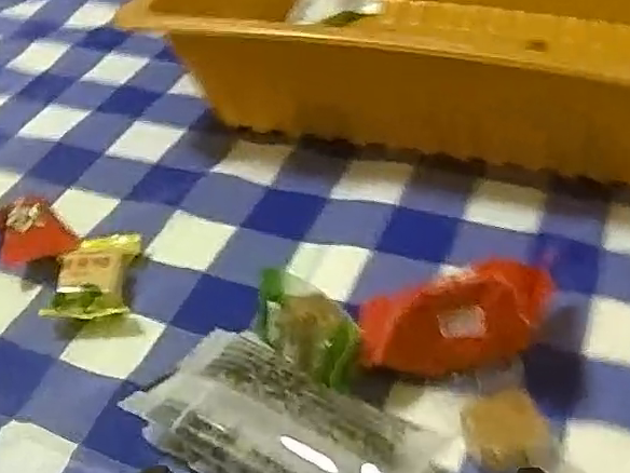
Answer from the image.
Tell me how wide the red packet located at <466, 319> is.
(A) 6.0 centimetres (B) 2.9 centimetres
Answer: B
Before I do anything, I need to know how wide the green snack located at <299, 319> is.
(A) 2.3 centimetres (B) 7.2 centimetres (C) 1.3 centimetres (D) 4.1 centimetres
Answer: A
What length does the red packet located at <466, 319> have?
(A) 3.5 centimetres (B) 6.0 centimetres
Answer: B
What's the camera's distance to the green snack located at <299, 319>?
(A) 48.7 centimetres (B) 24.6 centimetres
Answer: B
